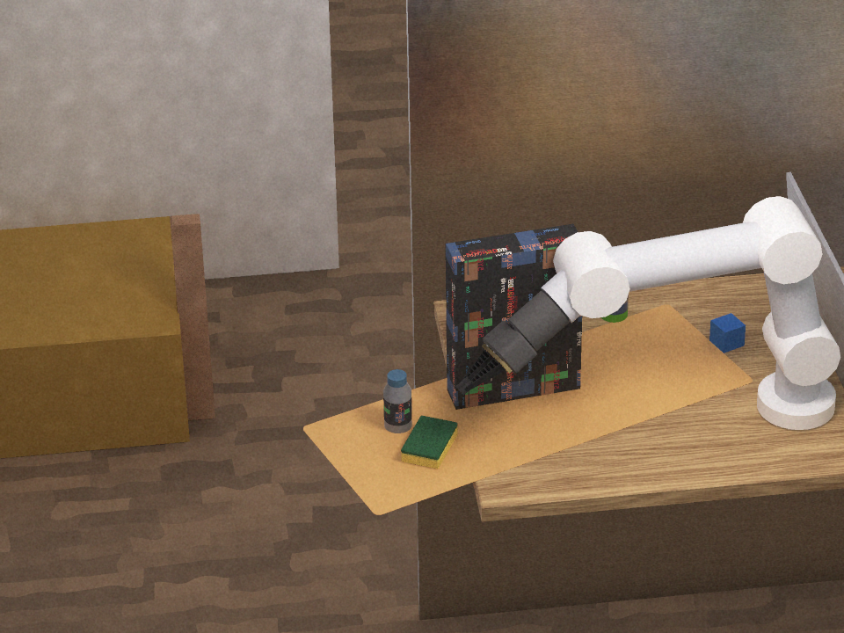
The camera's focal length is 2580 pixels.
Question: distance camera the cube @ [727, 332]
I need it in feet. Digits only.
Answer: 13.6

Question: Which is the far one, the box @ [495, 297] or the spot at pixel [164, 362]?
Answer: spot at pixel [164, 362]

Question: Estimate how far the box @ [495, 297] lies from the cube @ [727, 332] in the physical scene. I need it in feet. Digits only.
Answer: 1.4

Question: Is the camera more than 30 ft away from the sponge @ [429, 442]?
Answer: No

